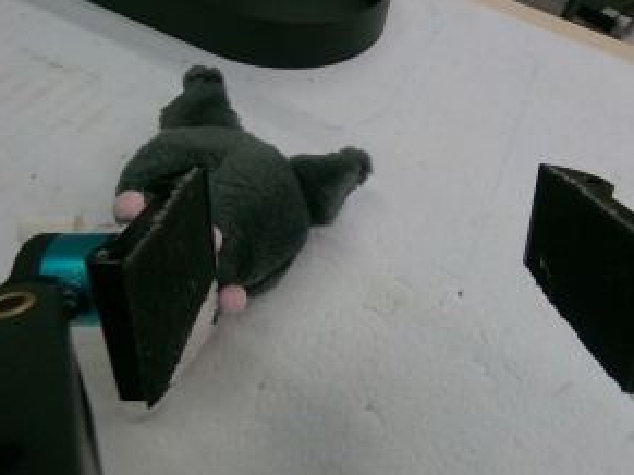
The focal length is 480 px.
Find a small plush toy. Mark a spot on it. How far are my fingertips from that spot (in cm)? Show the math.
Where the fingertips would meet: at (370, 249), depth ≈ 11.2 cm
Small plush toy: at (279, 195), depth ≈ 15.9 cm
Forward = object depth - fingertip depth = 15.9 - 11.2 = 4.7 cm
Right of the fingertips ≈ -2.7 cm
Down from the fingertips ≈ -1.5 cm
Total distance = sqrt(forward^2 + right^2 + down^2) = sqrt(4.7^2 + (-2.7)^2 + (-1.5)^2) = 5.6 cm
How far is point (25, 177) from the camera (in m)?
0.20
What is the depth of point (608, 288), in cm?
8.6
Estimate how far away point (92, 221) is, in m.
0.19
